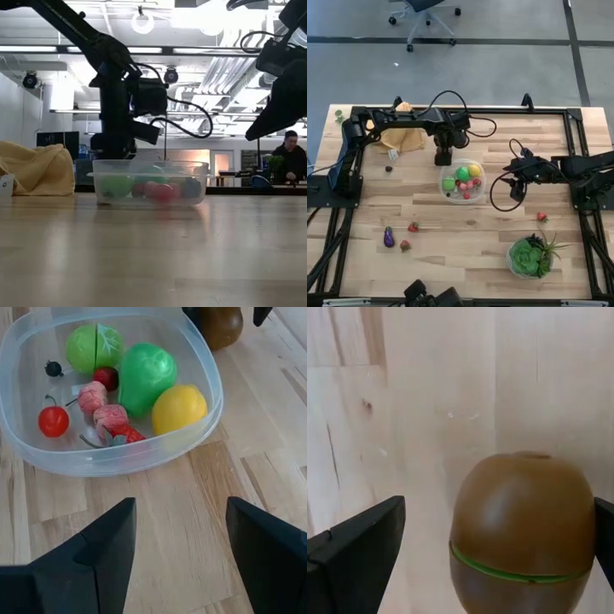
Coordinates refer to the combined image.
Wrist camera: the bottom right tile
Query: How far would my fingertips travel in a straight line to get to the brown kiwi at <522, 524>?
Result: ~2.4cm
